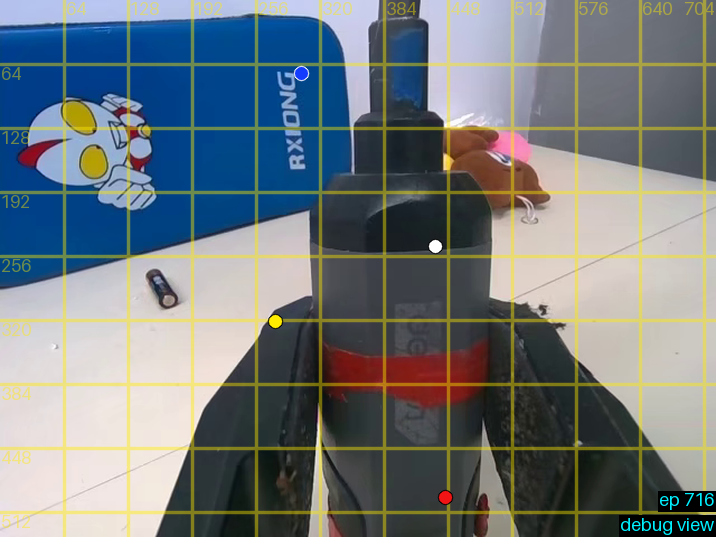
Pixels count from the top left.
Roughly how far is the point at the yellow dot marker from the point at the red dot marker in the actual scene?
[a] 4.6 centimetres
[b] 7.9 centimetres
a
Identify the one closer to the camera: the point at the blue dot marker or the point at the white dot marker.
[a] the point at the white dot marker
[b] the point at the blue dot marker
a
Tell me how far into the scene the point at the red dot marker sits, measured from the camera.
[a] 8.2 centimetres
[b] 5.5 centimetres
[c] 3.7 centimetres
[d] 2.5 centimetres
a
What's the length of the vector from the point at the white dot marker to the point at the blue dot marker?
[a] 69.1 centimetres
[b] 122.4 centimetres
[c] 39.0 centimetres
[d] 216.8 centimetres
c
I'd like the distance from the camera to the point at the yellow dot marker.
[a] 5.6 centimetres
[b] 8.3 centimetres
b
